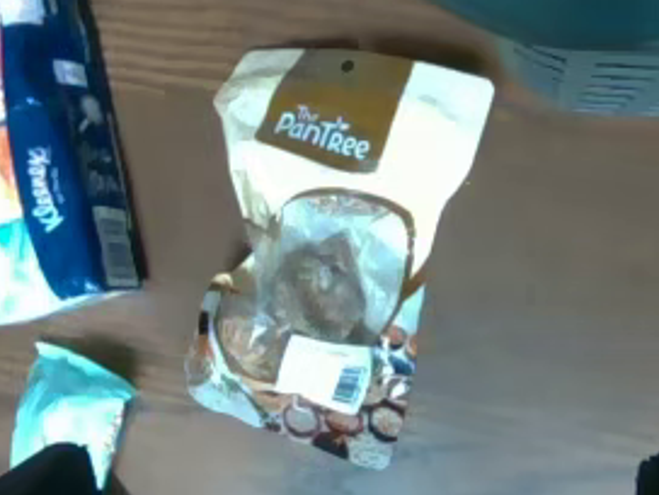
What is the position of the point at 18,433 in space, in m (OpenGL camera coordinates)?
(-0.170, -0.101, -0.442)

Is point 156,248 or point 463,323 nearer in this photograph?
point 463,323

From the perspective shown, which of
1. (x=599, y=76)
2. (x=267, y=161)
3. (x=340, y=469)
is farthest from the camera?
(x=340, y=469)

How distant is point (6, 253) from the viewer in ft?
1.42

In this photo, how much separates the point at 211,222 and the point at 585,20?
33.4cm

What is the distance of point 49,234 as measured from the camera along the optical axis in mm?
427

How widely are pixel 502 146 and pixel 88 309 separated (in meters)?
0.27

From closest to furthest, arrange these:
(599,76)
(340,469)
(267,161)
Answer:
(599,76) → (267,161) → (340,469)

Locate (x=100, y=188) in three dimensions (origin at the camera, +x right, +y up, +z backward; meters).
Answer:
(-0.128, 0.034, -0.448)

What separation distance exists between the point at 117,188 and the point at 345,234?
13.9 centimetres

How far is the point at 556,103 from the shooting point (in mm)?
433

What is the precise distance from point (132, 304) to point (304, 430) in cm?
13.0

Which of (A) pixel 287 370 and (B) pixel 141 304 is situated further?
(B) pixel 141 304

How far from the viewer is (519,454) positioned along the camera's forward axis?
0.43m

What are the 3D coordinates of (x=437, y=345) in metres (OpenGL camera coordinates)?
(0.061, -0.054, -0.441)

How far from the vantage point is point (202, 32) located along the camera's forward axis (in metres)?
0.48

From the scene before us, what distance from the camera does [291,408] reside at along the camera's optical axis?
436 mm

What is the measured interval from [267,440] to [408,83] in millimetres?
216

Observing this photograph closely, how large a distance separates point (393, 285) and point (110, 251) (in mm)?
158

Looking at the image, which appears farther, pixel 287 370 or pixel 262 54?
pixel 262 54

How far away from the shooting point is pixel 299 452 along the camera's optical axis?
0.46m

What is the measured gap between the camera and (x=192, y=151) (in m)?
0.48

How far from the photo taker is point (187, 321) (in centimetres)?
47.2
